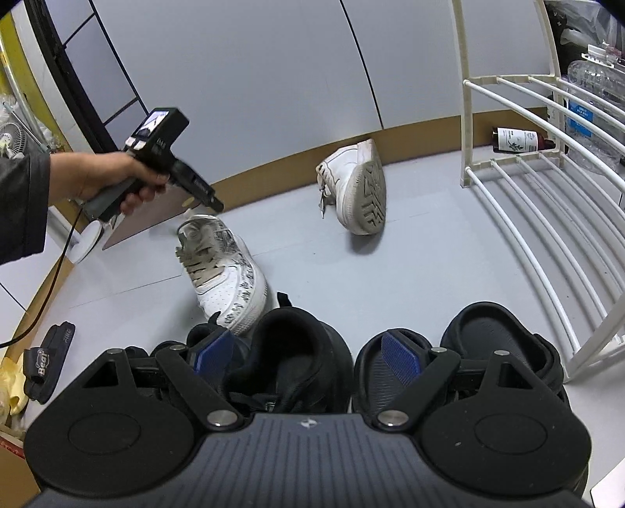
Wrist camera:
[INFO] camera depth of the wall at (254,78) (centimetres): 50
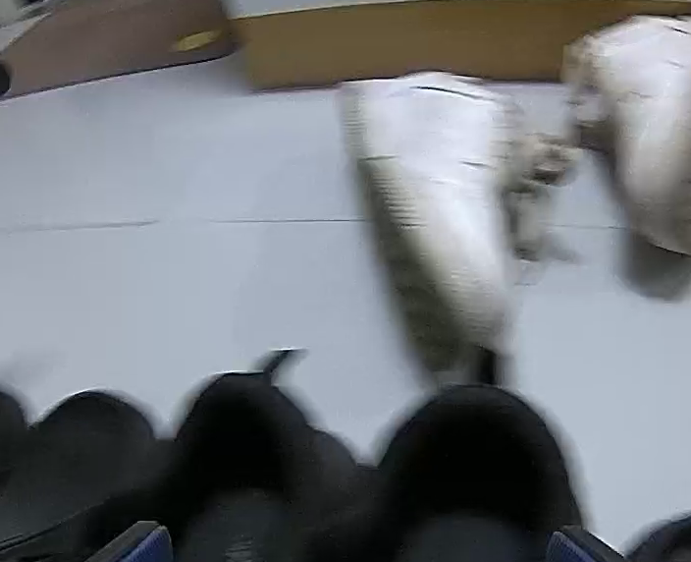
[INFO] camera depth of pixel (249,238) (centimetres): 57
